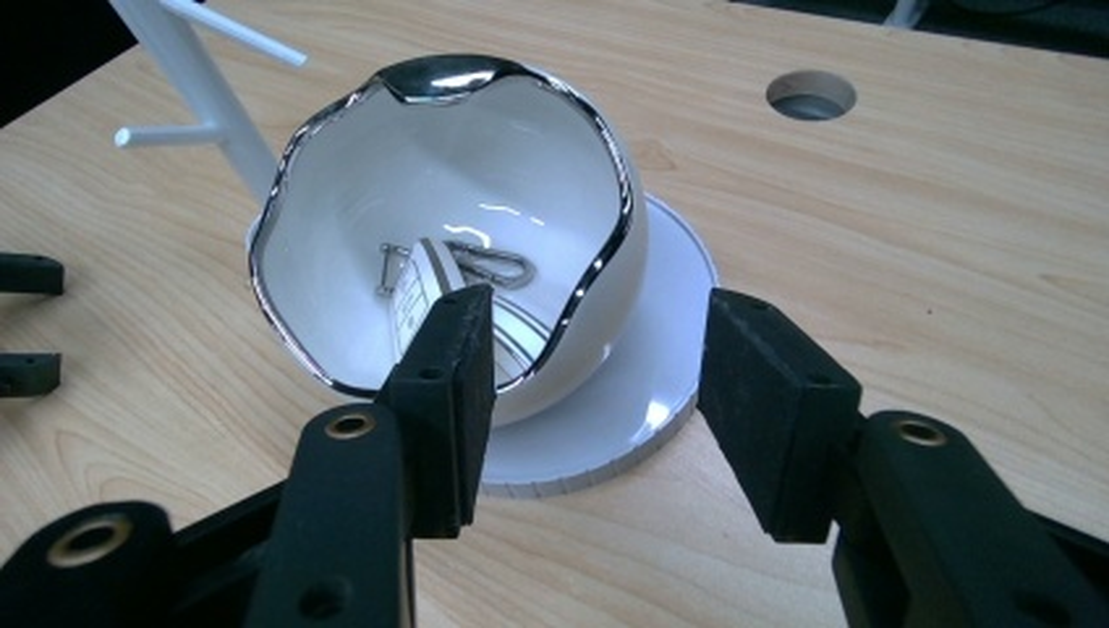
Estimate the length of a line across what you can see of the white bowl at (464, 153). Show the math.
Actual size ≈ 13.6 cm
Opposite edges: (271, 194), (642, 272)
Size in pixels = √((642 − 271)² + (272 − 194)²) = 379 px
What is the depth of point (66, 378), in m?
0.29
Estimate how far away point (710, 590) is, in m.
0.19
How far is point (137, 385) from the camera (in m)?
0.28
